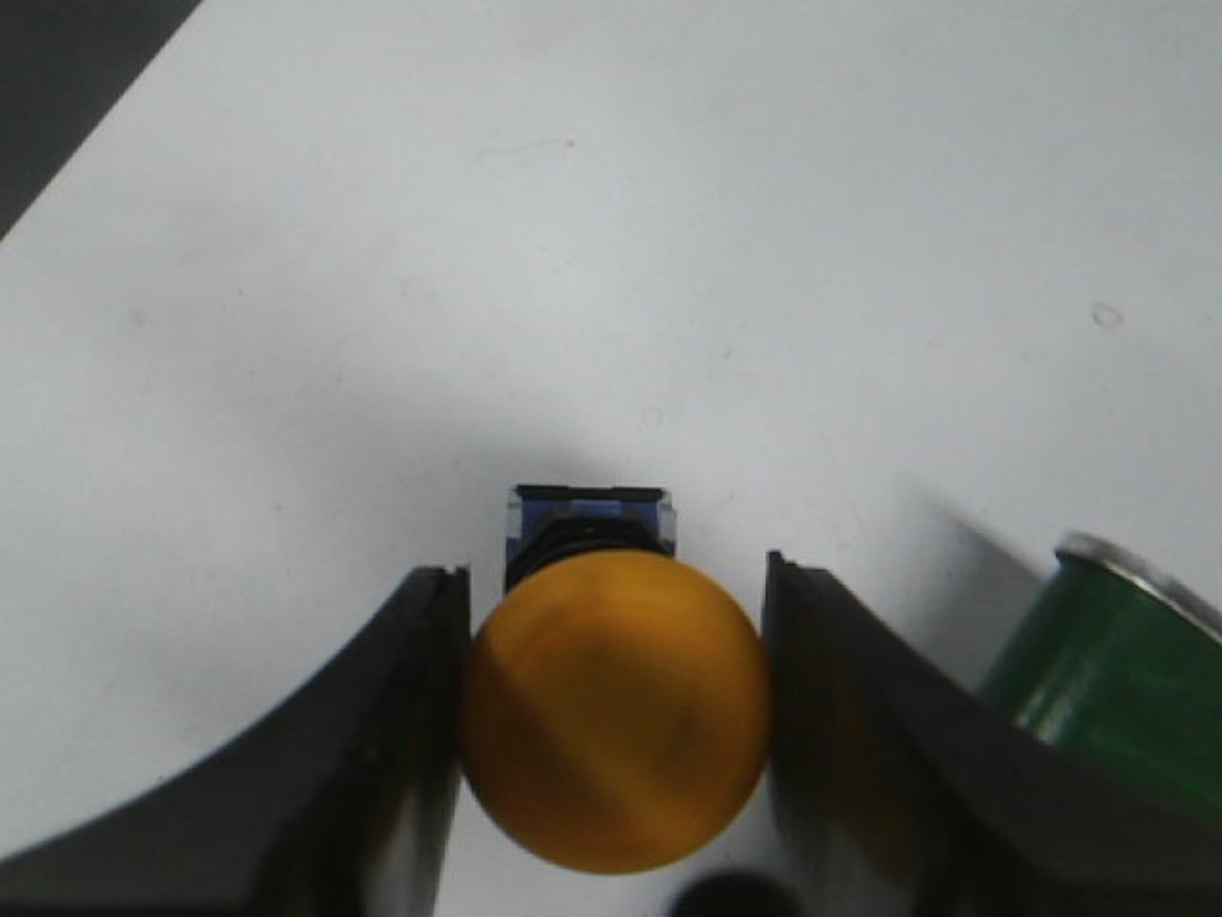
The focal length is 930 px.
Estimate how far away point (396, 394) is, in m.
0.231
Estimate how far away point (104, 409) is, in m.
0.223
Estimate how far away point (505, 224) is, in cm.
23.5
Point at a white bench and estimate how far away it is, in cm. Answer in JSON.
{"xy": [632, 228], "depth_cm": 23.9}
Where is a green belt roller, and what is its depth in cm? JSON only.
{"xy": [1116, 669], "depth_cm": 17.6}
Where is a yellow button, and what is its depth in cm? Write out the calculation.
Pixel: (617, 711)
Edge pixels: (615, 549), (615, 874)
Size in pixels = 874 - 549 = 325 px
True size ≈ 3.7 cm
Distance = focal length × true size / size in pixels = 930 × 3.7 / 325 = 10.6 cm
